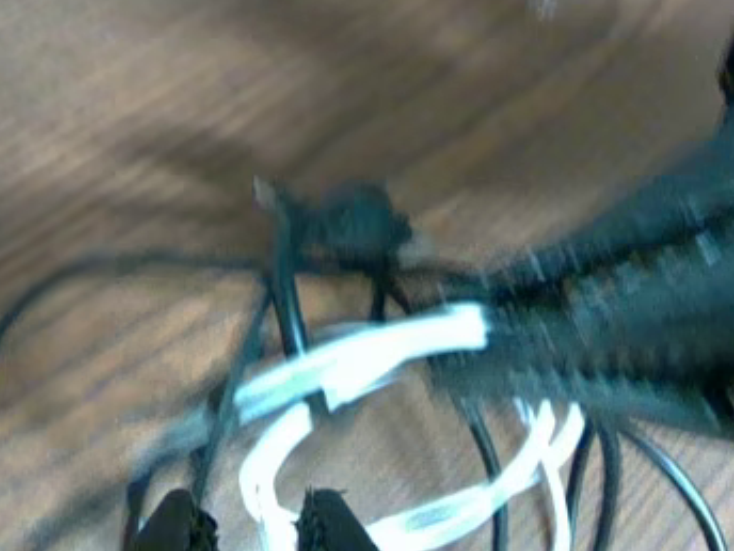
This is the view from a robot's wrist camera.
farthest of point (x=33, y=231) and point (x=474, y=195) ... point (x=474, y=195)
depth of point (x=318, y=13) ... 0.296 m
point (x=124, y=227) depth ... 0.237 m
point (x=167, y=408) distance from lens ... 0.225 m
